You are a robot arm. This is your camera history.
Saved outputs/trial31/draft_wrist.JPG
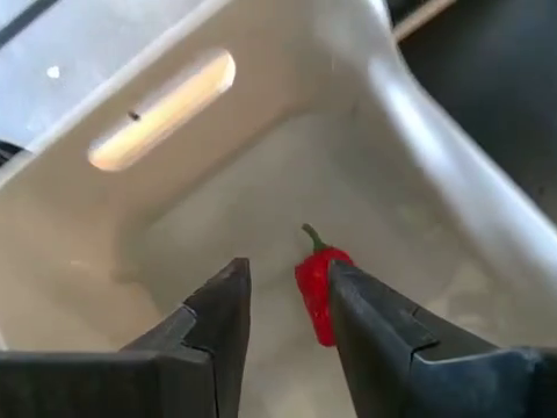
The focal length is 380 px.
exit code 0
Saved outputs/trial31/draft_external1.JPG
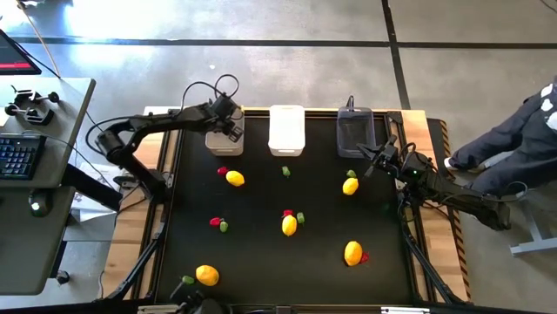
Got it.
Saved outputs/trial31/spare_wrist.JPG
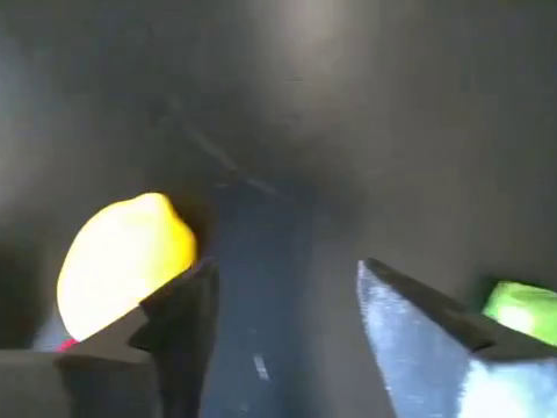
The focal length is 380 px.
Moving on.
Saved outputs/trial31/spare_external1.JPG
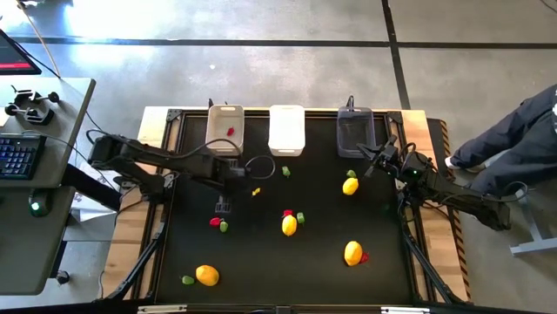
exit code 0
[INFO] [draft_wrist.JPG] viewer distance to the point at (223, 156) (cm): 17.5
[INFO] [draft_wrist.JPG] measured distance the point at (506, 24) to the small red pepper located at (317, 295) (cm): 14.6
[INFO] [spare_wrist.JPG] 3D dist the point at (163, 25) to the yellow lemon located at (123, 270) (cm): 11.1
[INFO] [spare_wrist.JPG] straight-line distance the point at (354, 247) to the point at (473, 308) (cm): 6.5
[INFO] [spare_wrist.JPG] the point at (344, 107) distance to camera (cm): 17.2
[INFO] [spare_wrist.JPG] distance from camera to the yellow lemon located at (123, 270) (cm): 14.6
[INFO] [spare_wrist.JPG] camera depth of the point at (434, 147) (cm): 17.4
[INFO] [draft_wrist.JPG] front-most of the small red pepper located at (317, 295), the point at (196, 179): small red pepper located at (317, 295)
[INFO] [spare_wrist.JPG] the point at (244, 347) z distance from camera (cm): 19.4
